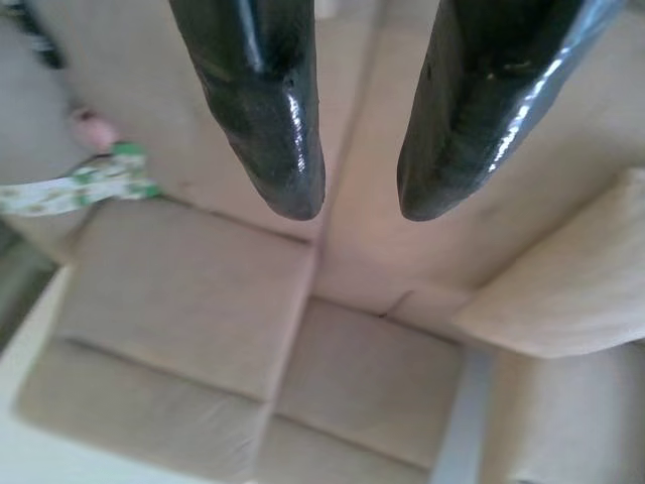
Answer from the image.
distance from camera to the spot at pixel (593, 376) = 973 mm
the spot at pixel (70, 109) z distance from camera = 849 mm
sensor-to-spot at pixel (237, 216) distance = 1019 mm
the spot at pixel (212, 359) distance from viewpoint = 967 mm
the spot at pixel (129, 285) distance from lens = 988 mm
